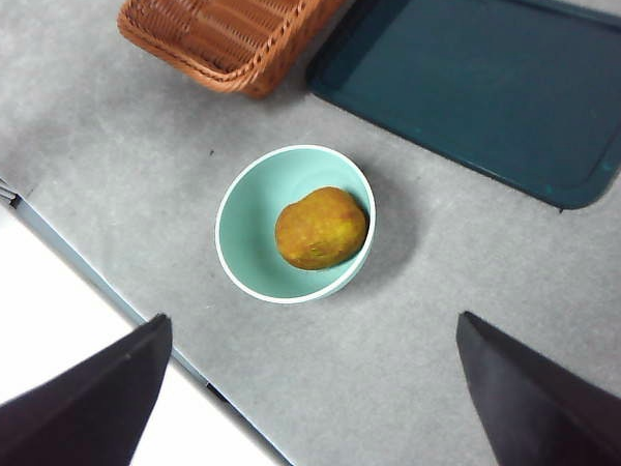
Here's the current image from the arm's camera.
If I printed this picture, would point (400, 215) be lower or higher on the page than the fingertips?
Higher.

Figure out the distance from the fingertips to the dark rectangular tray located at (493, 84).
12.7 inches.

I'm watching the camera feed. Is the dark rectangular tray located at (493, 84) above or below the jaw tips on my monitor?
Above.

